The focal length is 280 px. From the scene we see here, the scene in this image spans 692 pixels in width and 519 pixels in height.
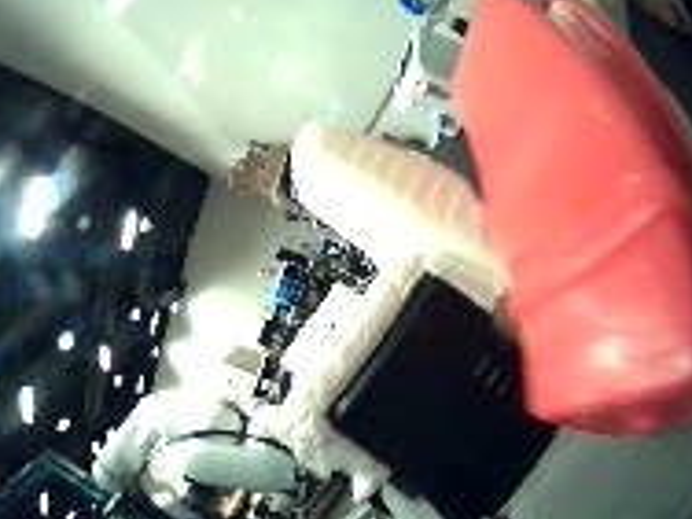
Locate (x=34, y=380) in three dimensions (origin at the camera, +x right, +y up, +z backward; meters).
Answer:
(-4.273, -1.735, -2.054)

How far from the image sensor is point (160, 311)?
5456mm

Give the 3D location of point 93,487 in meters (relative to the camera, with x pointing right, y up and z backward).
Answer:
(-0.530, -0.535, -0.325)

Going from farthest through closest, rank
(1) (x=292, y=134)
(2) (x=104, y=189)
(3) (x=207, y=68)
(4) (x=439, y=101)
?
(2) (x=104, y=189), (1) (x=292, y=134), (3) (x=207, y=68), (4) (x=439, y=101)

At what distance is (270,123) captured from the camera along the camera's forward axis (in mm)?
2002

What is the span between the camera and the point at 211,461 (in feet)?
1.128

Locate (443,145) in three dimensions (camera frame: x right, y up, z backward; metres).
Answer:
(0.303, 0.335, -0.820)

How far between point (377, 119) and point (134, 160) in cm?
408.7

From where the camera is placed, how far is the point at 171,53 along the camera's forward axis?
112.2 cm

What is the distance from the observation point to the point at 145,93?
185.1cm

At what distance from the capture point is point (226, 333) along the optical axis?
19.776 ft

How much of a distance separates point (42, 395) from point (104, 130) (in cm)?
421.7

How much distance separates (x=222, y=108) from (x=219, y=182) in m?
5.236

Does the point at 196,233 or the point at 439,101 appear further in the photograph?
the point at 196,233

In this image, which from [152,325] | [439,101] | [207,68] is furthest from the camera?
[152,325]

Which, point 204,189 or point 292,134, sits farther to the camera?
point 204,189

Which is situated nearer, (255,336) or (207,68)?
(207,68)

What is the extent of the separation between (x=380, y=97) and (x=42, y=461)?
183.9cm

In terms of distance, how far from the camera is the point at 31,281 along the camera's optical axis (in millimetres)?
1960

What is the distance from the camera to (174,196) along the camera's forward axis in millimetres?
5017

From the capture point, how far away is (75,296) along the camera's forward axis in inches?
110.00

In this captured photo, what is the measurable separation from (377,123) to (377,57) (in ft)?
1.863

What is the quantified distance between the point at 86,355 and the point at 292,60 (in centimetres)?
525.2
